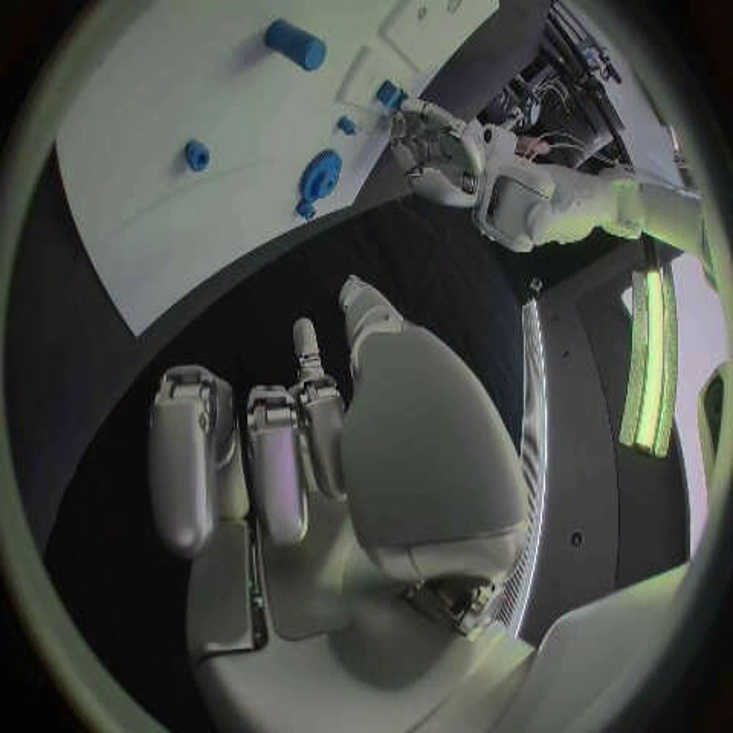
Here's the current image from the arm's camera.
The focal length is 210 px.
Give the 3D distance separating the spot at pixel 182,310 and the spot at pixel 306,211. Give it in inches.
approximately 7.5in
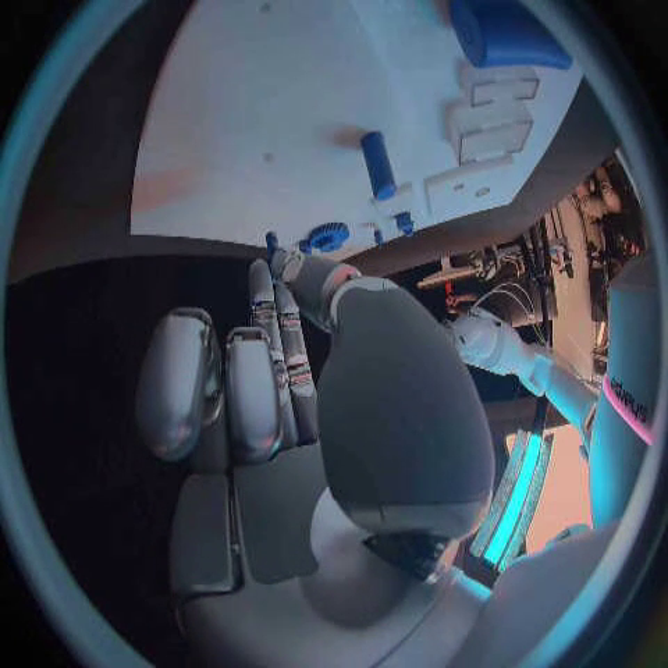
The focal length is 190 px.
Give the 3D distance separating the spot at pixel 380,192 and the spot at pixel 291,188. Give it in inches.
approximately 3.6in
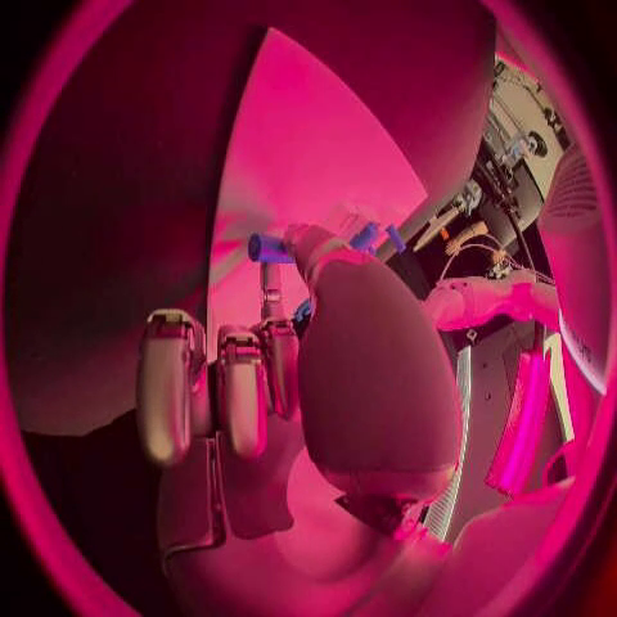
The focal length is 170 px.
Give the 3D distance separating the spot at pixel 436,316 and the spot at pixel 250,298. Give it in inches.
approximately 17.1in
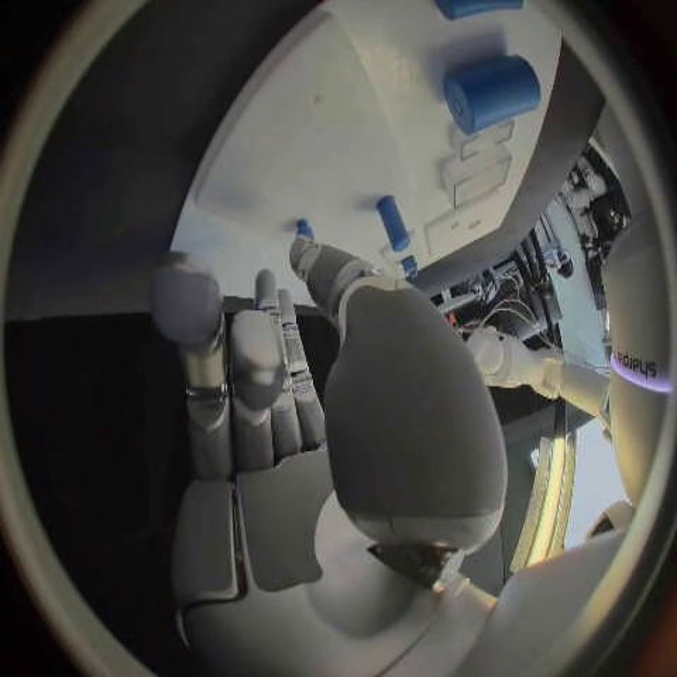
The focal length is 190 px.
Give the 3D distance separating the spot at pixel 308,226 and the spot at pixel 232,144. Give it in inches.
approximately 3.0in
